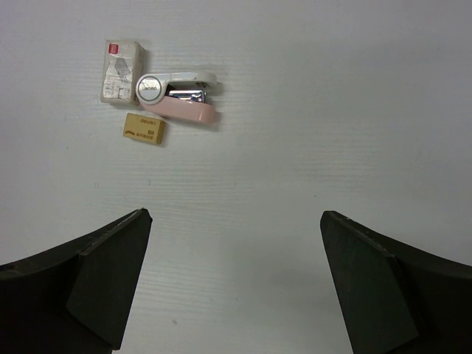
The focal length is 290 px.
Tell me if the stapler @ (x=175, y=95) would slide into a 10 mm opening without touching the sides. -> no
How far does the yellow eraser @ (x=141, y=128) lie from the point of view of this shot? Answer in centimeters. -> Looks like 25.6 cm.
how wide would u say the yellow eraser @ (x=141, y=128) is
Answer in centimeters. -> I'd put it at 2.1 cm.
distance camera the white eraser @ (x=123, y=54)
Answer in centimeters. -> Roughly 25.3 cm.
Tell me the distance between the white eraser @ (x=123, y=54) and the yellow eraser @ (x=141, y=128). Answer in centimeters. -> Approximately 6.7 cm.
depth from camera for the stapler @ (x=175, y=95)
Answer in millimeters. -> Somewhere near 241 mm.
